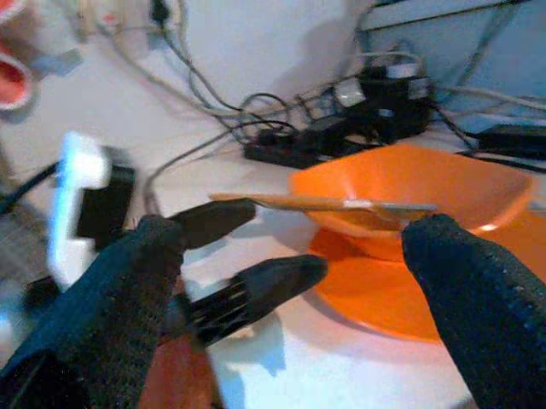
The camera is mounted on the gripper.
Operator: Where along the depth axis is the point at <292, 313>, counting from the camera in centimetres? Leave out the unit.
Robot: 26.6
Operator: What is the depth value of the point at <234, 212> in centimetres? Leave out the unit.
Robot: 24.3
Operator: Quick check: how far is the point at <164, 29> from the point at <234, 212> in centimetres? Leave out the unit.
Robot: 52.9
